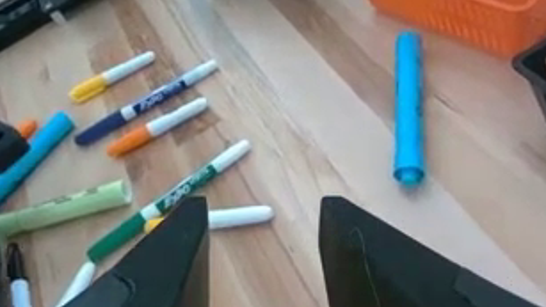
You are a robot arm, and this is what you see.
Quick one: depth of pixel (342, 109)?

~41.0 centimetres

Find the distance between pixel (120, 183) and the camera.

~41.4 centimetres

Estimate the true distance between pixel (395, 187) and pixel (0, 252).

~29.6 centimetres

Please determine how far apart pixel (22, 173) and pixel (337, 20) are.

~29.0 centimetres

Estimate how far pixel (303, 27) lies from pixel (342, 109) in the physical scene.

~10.2 centimetres

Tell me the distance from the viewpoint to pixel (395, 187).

~36.0 centimetres

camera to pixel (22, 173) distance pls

~46.7 centimetres

